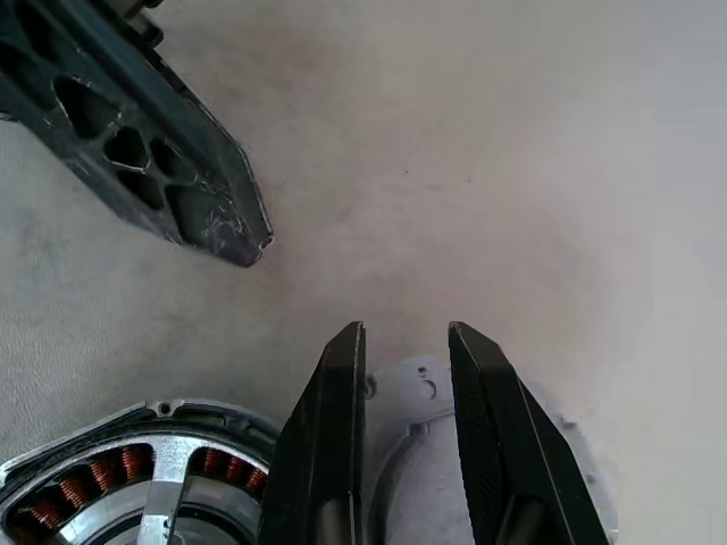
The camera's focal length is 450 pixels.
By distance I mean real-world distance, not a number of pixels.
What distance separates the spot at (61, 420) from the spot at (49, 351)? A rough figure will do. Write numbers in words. Two centimetres
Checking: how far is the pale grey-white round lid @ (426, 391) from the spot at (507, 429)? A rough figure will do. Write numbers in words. Four centimetres
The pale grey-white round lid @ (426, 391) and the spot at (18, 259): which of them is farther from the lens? The spot at (18, 259)
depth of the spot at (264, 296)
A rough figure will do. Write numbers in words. Fifteen centimetres
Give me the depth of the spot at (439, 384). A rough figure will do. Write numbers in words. Eleven centimetres
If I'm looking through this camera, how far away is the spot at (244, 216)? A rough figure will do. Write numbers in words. Eleven centimetres
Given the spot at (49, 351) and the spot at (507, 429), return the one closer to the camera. The spot at (507, 429)
